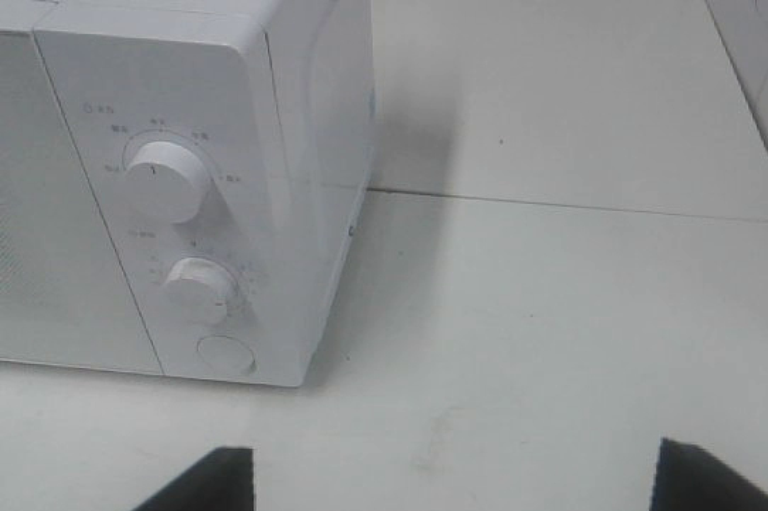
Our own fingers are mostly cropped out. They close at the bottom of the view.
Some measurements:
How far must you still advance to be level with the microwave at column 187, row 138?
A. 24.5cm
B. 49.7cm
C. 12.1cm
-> A
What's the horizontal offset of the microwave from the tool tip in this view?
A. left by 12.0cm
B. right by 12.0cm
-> A
